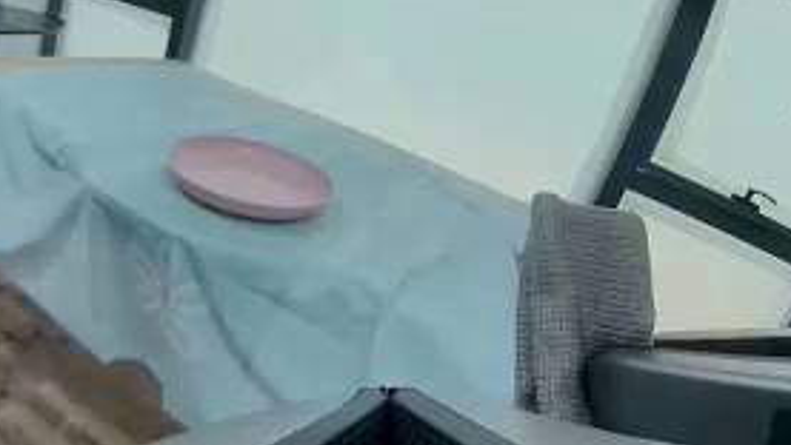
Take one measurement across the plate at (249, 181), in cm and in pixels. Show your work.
True span ≈ 24.0 cm
Edge pixels: (170, 160), (328, 200)
Span in the image = √((328 - 170)² + (200 - 160)²) = 163 px
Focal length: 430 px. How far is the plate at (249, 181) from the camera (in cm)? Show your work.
Depth = focal length · true span / span in the image = 430 · 24.0 / 163 = 63.3 cm
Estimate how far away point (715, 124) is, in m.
1.161
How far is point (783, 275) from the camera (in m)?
1.138
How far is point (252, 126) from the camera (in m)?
0.902
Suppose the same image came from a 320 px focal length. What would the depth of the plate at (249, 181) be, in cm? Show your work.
Depth = focal length · true span / span in the image = 320 · 24.0 / 163 = 47.1 cm
